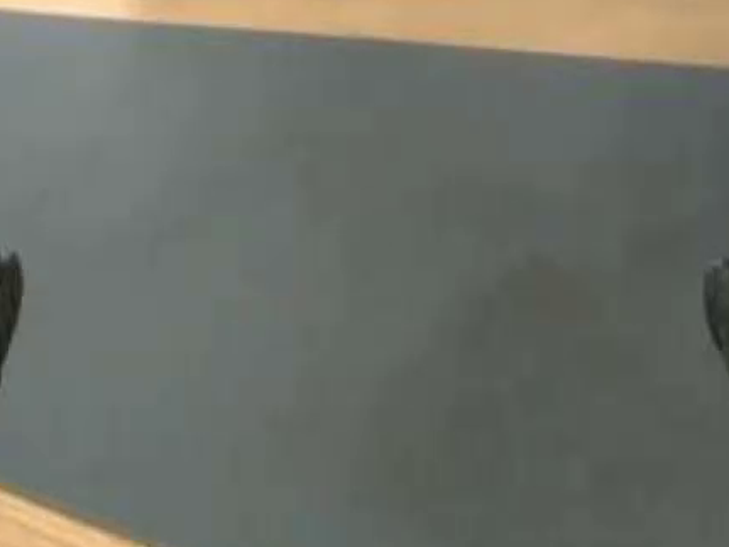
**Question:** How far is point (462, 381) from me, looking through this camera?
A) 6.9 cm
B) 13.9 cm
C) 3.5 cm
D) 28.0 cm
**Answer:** D

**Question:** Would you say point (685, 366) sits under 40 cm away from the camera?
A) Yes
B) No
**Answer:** A

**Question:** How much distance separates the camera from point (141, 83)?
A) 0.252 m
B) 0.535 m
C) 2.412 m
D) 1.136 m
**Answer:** B

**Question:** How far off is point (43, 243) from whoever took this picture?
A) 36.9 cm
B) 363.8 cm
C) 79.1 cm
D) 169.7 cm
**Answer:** A

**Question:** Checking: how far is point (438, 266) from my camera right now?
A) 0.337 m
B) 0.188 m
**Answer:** A

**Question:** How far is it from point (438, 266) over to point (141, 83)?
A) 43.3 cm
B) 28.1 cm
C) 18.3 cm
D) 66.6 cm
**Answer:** B

